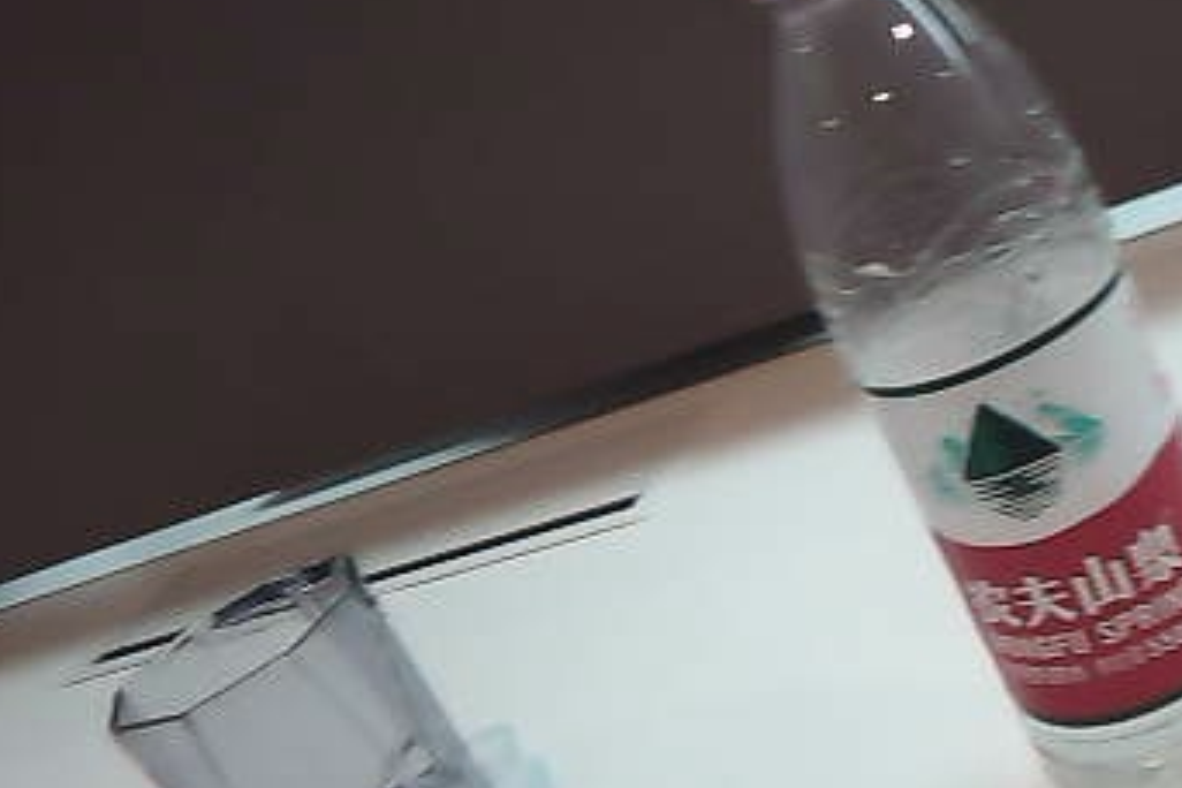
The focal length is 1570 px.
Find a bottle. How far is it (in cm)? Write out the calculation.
Position in the image: (1031, 374)
Edge pixels: (868, 400), (1135, 294)
Size in pixels = √((1135 − 868)² + (400 − 294)²) = 287 px
Physical size ≈ 5.9 cm
Distance = focal length × physical size / size in pixels = 1570 × 5.9 / 287 = 32.3 cm
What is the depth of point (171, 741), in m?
0.433
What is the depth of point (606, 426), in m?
0.848
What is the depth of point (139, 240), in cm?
87.2
